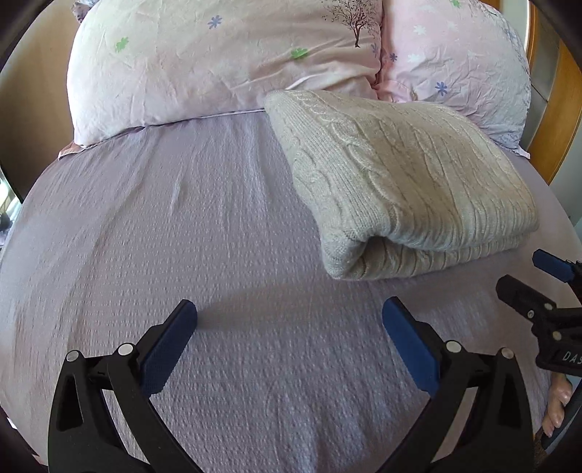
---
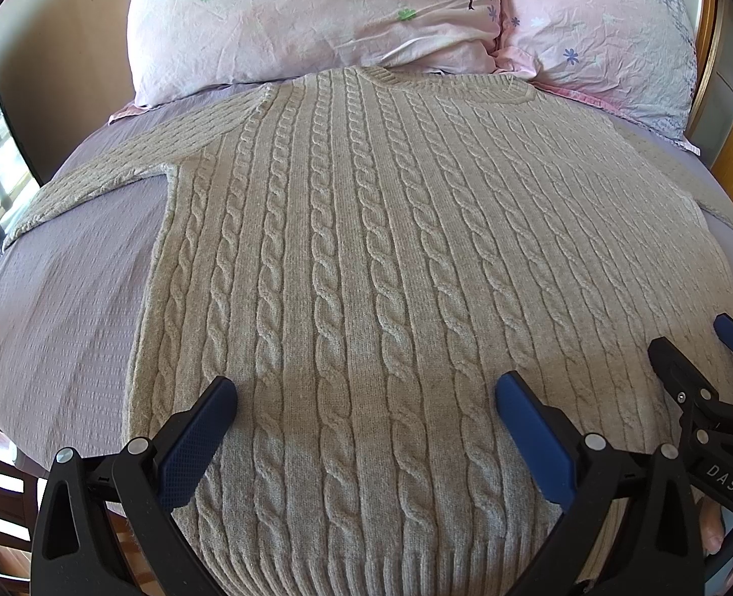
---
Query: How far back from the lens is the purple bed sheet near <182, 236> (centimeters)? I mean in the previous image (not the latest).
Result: approximately 13.6 centimetres
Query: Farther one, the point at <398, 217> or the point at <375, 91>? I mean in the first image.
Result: the point at <375, 91>
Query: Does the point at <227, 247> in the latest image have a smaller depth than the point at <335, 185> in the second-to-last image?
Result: no
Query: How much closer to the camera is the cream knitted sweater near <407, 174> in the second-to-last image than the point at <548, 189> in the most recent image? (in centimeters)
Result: 7.9 centimetres
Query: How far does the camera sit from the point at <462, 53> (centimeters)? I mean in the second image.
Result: approximately 27.6 centimetres
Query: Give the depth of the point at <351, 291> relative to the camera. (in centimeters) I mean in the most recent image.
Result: approximately 13.3 centimetres
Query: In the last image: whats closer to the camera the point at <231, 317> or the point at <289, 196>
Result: the point at <231, 317>
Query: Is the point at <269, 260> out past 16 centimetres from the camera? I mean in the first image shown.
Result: no
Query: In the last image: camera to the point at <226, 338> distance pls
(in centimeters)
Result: approximately 12.2 centimetres
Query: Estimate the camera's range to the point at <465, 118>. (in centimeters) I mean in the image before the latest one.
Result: approximately 16.0 centimetres
